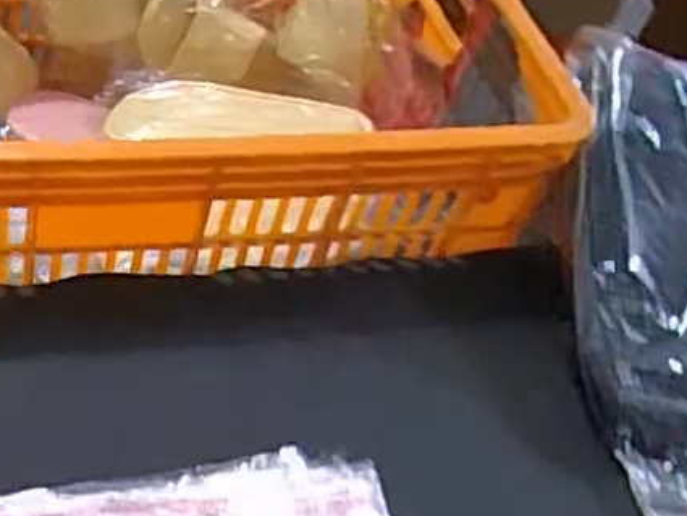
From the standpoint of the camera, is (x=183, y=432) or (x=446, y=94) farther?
(x=446, y=94)

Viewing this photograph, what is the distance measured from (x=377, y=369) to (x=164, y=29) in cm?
42.8

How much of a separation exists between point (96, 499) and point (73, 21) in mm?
598

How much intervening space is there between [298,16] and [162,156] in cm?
39.2

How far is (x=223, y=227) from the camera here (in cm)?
65.8

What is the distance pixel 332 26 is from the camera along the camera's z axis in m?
0.919

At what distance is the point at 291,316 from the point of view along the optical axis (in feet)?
2.217

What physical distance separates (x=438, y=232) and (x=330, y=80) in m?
0.251

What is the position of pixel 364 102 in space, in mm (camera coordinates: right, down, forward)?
(17, -145, 925)

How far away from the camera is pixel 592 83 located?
2.280 ft

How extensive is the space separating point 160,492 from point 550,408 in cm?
26.6

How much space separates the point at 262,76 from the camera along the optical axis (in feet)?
3.058

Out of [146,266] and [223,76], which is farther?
[223,76]

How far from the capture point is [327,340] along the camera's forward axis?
671 mm

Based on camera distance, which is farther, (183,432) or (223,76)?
(223,76)

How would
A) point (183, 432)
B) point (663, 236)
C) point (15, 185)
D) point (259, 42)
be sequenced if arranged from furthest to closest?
point (259, 42) > point (663, 236) > point (183, 432) > point (15, 185)

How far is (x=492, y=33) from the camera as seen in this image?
766 mm

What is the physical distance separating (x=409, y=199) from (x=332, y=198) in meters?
0.060

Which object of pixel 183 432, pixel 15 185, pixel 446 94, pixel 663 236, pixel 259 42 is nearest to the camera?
pixel 15 185

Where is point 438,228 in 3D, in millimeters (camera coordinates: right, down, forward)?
(64, -22, 733)

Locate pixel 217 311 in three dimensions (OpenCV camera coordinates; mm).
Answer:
(-87, 37, 665)

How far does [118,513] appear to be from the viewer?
20.12 inches

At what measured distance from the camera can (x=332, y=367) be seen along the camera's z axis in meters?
0.663
